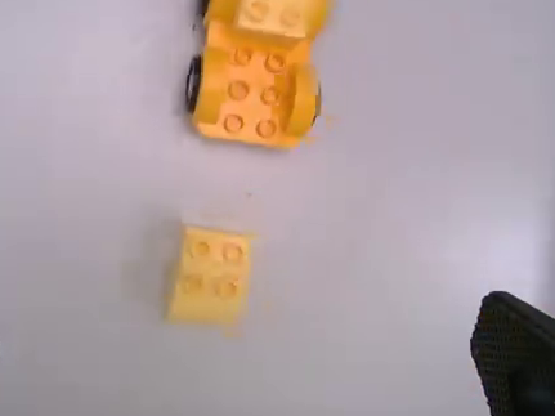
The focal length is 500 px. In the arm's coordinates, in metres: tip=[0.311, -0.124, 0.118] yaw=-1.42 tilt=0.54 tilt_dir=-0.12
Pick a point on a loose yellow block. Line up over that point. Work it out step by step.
Loose yellow block: at (213, 276)
Spot straight below the gripper: (188, 234)
Offset right in the image ≈ 0.011 m
Offset up in the image ≈ -0.019 m
Image right, in the arm's axes = (cos(yaw), sin(yaw)) = (cos(-1.42), sin(-1.42)) = (0.150, -0.989)
Image up, in the arm's axes = (-sin(yaw), cos(yaw)) = (0.989, 0.150)
Move = offset right × image right + offset up × image up = 0.011 × (0.150, -0.989) + (-0.019) × (0.989, 0.150) = (-0.017, -0.014) m
Goal = tip + move = (0.311, -0.124) + (-0.017, -0.014) = (0.294, -0.138) m
Length of the move = √((-0.017)² + (-0.014)²) = 0.022 m
Lined up to begin with (within 0.02 m)? 0.022 ≥ 0.02, so no
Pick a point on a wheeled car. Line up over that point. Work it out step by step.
Wheeled car: at (255, 74)
Spot straight below the gripper: (188, 234)
Offset right in the image ≈ 0.032 m
Offset up in the image ≈ 0.075 m
Image right, in the arm's axes = (cos(yaw), sin(yaw)) = (cos(-1.42), sin(-1.42)) = (0.150, -0.989)
Image up, in the arm's axes = (-sin(yaw), cos(yaw)) = (0.989, 0.150)
Move = offset right × image right + offset up × image up = 0.032 × (0.150, -0.989) + 0.075 × (0.989, 0.150) = (0.079, -0.020) m
Goal = tip + move = (0.311, -0.124) + (0.079, -0.020) = (0.390, -0.144) m
Length of the move = √(0.079² + (-0.020)²) = 0.081 m
Lined up to begin with (within 0.02 m)? 0.081 ≥ 0.02, so no
